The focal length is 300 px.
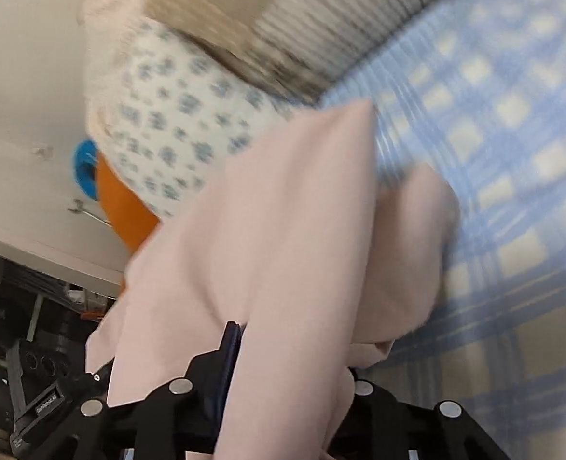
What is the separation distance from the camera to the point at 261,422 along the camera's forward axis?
0.220 feet

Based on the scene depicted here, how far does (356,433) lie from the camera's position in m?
0.06

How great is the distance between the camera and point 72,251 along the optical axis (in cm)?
121.9

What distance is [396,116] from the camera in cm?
26.7

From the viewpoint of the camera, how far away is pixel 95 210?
1.33m

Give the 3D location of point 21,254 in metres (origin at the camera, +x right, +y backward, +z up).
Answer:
(-1.338, -1.086, -0.091)

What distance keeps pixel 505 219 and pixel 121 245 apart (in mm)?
1574

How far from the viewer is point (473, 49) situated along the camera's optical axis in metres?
0.20

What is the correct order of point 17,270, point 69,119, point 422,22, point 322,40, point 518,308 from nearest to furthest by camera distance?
point 518,308
point 422,22
point 322,40
point 69,119
point 17,270

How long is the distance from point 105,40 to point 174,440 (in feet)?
2.90

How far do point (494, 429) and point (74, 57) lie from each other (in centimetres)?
127.3

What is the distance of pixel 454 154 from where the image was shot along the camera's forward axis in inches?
7.66

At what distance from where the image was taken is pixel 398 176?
0.24 meters

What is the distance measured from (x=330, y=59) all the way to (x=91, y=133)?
30.25 inches

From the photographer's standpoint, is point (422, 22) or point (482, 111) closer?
point (482, 111)

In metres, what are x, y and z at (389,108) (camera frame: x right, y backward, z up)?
(0.111, -0.282, 0.129)

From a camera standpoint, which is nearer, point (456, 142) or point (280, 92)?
point (456, 142)

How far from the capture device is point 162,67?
1.424 feet

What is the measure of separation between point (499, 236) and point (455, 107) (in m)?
0.12

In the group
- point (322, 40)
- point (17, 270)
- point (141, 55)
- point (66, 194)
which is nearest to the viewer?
point (322, 40)

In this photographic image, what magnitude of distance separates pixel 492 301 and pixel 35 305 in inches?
125.07

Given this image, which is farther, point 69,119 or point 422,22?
point 69,119

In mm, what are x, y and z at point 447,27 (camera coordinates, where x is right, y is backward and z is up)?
(179, -231, 224)
